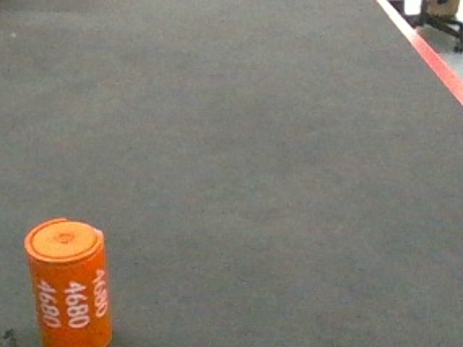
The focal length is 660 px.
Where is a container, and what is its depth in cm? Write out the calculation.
Pixel: (64, 248)
Edges: (32, 293), (108, 286)
Size in the image = √((108 - 32)² + (293 - 286)²) = 76 px
True size ≈ 4.5 cm
Depth = focal length · true size / size in the image = 660 · 4.5 / 76 = 39.1 cm
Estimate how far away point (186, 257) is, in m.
0.517
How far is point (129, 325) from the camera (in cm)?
44.4
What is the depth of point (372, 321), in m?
0.454
